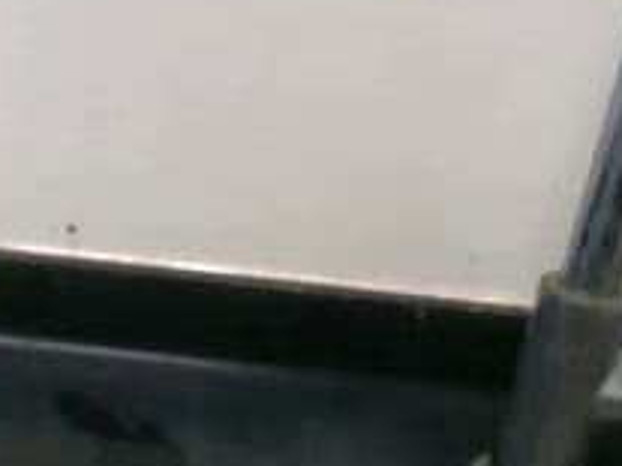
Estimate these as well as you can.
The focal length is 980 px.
(1) What's the camera's distance to the spot at (314, 73) in millimeters? Roughly is fine. Leave out the unit.
Solution: 493
(2) depth from camera for the spot at (295, 290)
Give it in millimeters. Roughly is fine. Leave out the unit.
Solution: 509
(3) The spot at (311, 79) and the spot at (398, 284): distance in millimeters? Roughly is fine. Leave out the unit.
Solution: 116
(4) From the camera's point of view, is the spot at (398, 284) or the spot at (620, 184) farther away?
Solution: spot at (398, 284)
(5) What's the distance to the spot at (311, 79) from the camera position in millimeters? Roughly is fine. Leave out the unit.
Solution: 494
